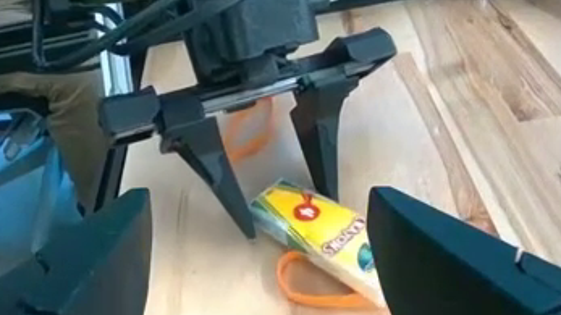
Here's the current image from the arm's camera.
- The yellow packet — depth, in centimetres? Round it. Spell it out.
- thirty centimetres
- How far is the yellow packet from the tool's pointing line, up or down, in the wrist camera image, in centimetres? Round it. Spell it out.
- down: eleven centimetres
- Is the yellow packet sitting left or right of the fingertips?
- right
